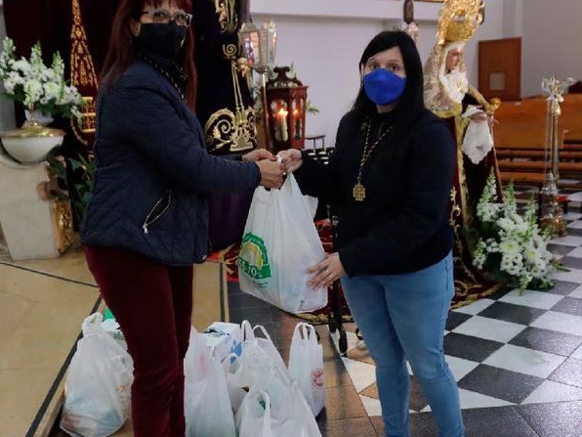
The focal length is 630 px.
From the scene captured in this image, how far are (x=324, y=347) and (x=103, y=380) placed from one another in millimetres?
1258

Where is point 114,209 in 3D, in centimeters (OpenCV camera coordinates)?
(-43, -2, 151)

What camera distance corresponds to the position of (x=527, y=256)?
4009 millimetres

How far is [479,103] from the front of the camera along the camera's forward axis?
415 centimetres

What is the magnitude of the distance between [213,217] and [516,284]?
2.67 meters

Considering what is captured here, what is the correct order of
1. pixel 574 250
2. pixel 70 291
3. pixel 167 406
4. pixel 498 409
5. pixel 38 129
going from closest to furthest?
pixel 167 406 < pixel 498 409 < pixel 70 291 < pixel 38 129 < pixel 574 250

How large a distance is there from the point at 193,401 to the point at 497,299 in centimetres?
240

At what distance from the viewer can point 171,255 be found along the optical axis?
1.58m

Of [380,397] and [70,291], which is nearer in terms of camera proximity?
[380,397]

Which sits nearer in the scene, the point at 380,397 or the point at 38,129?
the point at 380,397

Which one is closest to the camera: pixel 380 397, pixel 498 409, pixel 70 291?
pixel 380 397

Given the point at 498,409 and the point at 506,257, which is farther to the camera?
the point at 506,257

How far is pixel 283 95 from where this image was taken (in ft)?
17.9

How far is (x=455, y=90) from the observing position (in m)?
3.98

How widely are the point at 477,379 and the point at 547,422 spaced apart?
1.38 ft

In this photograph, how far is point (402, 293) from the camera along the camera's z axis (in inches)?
69.6

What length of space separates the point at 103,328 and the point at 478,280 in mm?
2717

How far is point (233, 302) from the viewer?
3.75 metres

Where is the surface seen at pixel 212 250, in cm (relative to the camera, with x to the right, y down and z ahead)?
(-23, 9, 184)

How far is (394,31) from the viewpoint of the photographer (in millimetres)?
1716

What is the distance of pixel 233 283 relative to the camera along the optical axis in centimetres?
417

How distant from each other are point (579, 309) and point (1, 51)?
5048 millimetres

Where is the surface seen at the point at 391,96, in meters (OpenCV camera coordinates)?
(0.26, -0.32, 1.68)
